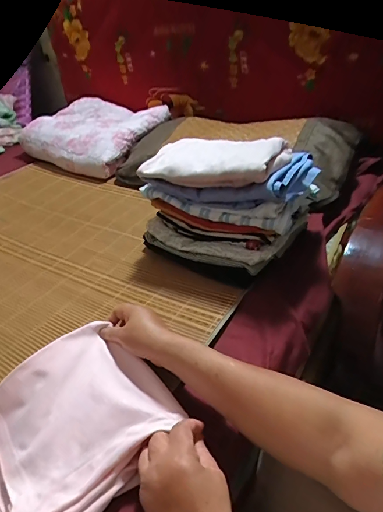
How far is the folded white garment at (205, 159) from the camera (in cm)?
68.1
